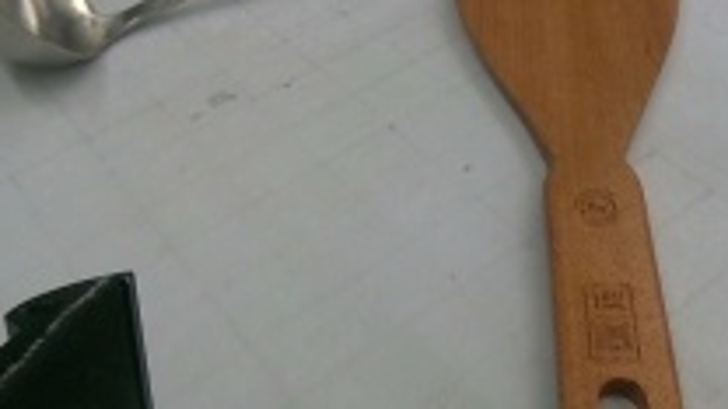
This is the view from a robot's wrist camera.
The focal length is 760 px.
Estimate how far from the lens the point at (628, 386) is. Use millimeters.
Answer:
Around 152 mm
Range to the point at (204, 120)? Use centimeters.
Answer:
Around 24.0 cm
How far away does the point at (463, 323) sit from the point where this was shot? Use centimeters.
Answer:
Around 17.7 cm
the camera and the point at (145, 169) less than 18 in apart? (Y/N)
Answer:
Y
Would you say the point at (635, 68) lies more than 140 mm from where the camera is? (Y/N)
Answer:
Y
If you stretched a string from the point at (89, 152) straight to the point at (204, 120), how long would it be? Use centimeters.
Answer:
Around 3.5 cm
